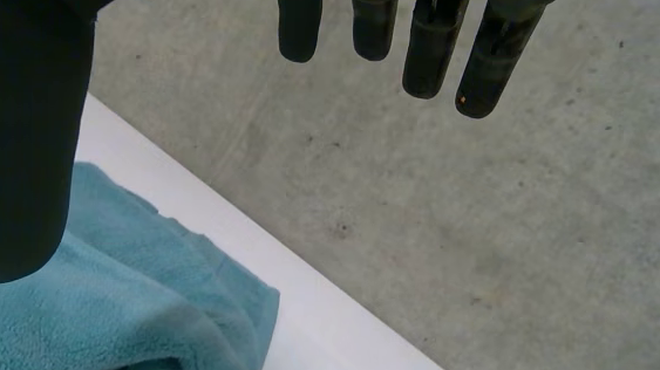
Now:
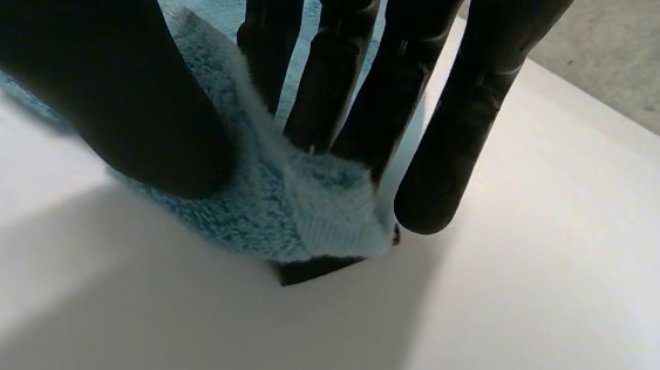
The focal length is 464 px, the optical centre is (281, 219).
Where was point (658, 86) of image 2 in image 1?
[487, 368]
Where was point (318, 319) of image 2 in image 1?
out of view
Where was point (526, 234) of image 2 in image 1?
out of view
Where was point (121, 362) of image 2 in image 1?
out of view
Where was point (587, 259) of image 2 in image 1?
out of view
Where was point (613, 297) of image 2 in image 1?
out of view
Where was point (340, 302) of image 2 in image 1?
out of view
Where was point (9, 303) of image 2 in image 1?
out of view
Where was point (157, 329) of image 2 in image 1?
out of view
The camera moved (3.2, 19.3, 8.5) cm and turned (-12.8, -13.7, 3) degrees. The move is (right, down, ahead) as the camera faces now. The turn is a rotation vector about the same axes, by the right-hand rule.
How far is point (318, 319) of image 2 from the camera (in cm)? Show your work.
In image 1: out of view, so can't triangulate
Estimated depth ~ 25.5 cm
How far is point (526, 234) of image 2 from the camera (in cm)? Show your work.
In image 1: out of view, so can't triangulate
Estimated depth ~ 34.8 cm
